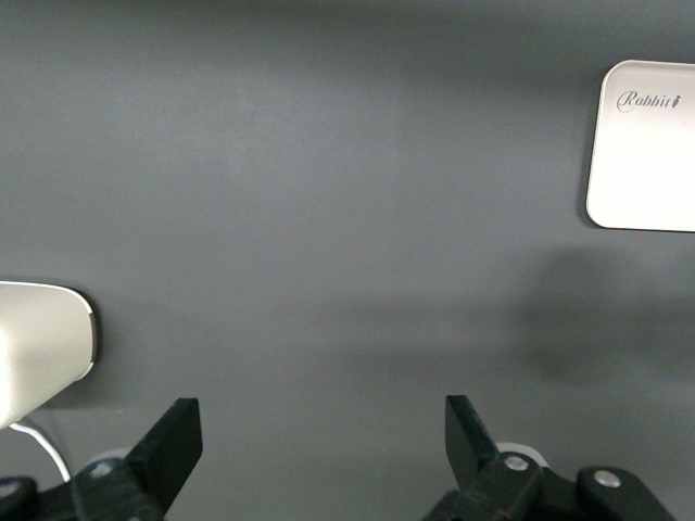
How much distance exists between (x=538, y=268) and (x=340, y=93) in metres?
0.366

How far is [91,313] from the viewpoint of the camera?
56.9cm

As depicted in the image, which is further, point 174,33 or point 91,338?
point 91,338

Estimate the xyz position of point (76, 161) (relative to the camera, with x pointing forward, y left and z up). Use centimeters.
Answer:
(54.3, 35.7, 13.5)

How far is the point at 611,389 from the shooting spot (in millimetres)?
633

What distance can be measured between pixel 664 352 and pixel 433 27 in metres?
0.577

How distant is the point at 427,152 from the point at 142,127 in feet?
1.227

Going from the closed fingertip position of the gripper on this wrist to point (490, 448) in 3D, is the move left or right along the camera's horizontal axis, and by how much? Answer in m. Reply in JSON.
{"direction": "right", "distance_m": 0.049}

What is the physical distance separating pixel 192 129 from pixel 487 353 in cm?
51.2

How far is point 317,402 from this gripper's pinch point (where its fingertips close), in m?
0.471

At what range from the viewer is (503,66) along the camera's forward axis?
1.814ft

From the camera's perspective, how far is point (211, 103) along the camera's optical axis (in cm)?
54.1

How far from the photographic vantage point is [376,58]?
0.543 metres

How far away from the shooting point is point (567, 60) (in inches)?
21.90

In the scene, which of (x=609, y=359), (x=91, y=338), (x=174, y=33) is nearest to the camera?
(x=174, y=33)

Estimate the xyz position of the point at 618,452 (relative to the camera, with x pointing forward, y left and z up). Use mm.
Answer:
(649, -416, -291)

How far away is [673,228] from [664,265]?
0.054 meters

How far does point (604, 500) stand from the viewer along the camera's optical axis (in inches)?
3.55

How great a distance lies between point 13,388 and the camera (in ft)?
1.405

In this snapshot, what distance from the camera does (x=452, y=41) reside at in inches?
21.45

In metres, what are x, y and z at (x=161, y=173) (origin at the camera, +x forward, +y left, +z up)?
(0.552, 0.250, 0.121)

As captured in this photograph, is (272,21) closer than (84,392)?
Yes

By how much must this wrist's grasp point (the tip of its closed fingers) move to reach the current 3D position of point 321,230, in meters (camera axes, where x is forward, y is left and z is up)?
(0.410, 0.029, 0.109)

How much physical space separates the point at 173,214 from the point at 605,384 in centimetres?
67.4

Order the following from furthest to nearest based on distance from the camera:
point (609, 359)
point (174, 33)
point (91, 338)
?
point (609, 359)
point (91, 338)
point (174, 33)

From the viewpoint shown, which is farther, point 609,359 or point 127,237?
point 609,359

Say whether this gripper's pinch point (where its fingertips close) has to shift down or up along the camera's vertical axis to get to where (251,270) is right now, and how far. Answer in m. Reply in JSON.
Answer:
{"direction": "up", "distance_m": 0.054}
